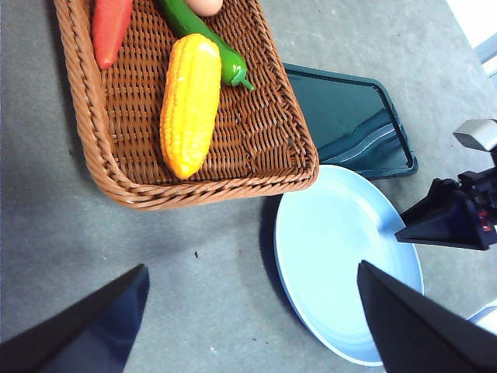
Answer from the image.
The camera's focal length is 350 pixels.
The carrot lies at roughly 11 inches from the camera.
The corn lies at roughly 11 inches from the camera.
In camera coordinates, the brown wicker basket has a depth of 14 inches.
